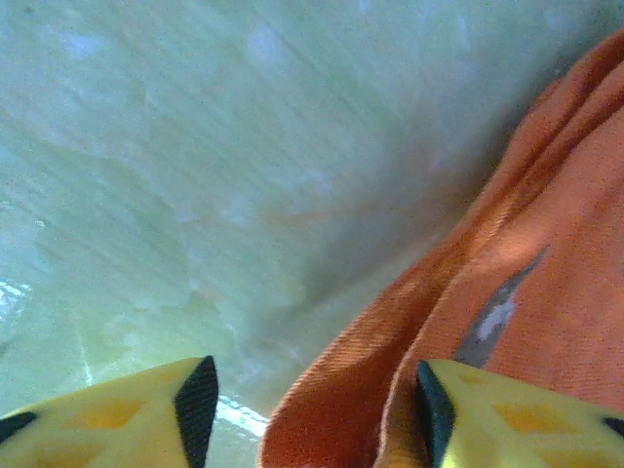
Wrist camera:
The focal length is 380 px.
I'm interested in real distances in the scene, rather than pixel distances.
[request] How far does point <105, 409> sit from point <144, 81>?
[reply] Approximately 6.3 cm
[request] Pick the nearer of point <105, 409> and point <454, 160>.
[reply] Point <105, 409>
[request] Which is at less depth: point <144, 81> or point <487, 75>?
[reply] Point <144, 81>
